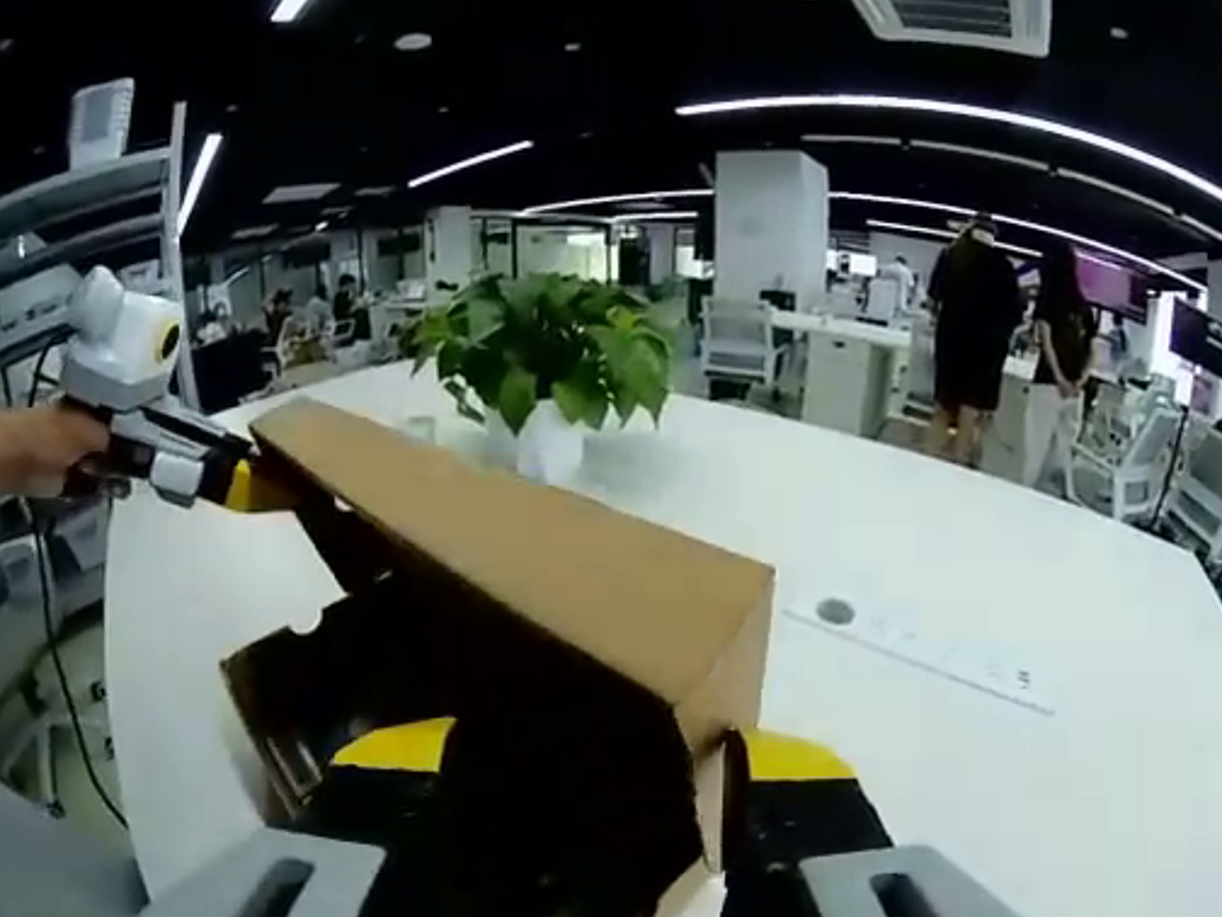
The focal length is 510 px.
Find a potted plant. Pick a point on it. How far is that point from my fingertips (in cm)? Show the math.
Where the fingertips would meet: pixel (631, 696), depth ~ 12.8 cm
Potted plant: pixel (554, 350), depth ~ 62.0 cm
Ahead = object depth - fingertip depth = 62.0 - 12.8 = 49.2 cm
Right of the fingertips ~ -5.4 cm
Down from the fingertips ~ -22.5 cm
Straight-line distance = sqrt(ahead**2 + right**2 + down**2) = sqrt(49.2**2 + (-5.4)**2 + (-22.5)**2) = 54.4 cm
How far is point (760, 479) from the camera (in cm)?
74.8
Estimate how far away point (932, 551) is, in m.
0.54
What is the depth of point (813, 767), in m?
0.09
